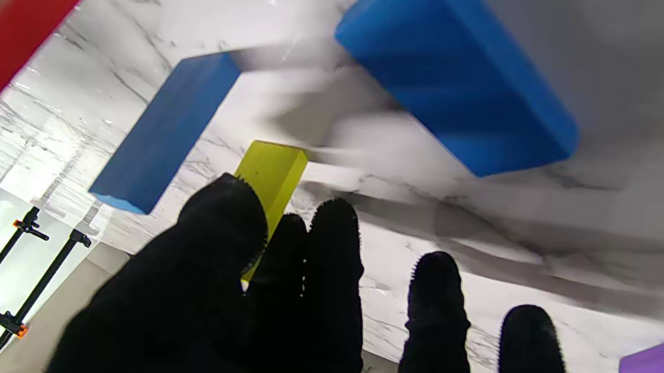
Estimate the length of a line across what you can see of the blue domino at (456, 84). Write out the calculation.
True size ≈ 2.1 cm
Endpoints: (419, 119), (508, 35)
Size in pixels = √((508 - 419)² + (119 - 35)²) = 122 px
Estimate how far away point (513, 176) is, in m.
0.090
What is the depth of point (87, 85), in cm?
15.2
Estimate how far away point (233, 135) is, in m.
0.135
